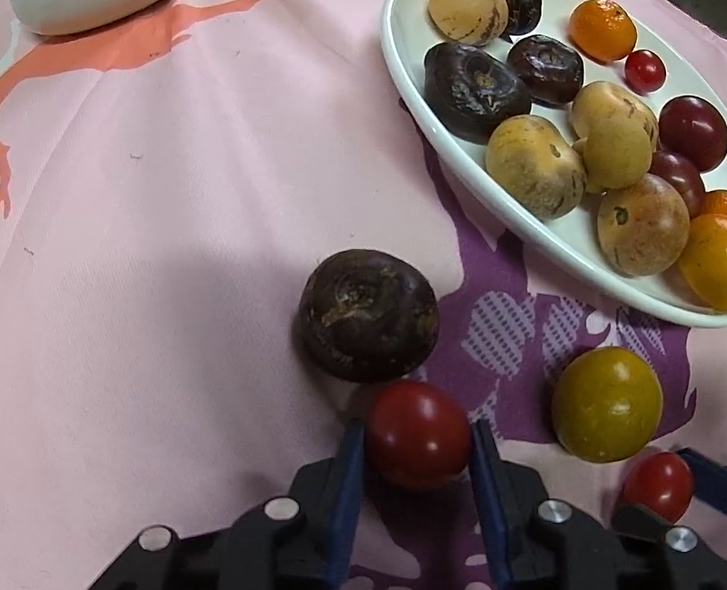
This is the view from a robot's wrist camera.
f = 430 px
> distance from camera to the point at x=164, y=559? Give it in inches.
2.4in
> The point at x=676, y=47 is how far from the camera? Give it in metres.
0.259m
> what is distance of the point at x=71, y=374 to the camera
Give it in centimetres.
11.7cm
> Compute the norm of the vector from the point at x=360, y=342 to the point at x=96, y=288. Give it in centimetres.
9.5cm
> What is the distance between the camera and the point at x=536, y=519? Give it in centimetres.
6.9cm
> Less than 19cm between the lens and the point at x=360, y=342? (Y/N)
Y
